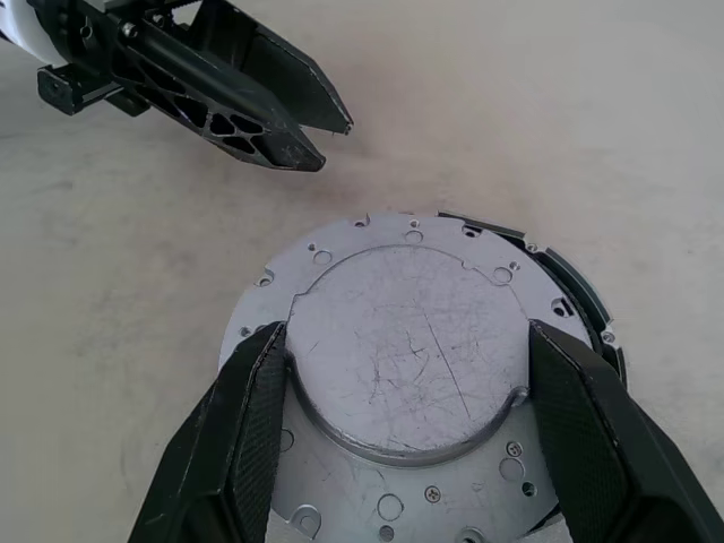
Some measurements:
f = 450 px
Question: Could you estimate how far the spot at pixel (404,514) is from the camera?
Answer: About 8.3 centimetres.

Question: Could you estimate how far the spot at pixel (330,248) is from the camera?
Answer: About 11.9 centimetres.

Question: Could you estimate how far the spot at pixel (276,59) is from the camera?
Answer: About 17.6 centimetres.

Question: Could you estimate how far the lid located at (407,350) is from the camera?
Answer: About 9.8 centimetres.

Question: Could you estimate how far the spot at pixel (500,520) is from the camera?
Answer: About 8.2 centimetres.

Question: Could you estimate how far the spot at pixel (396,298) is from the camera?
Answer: About 10.6 centimetres.

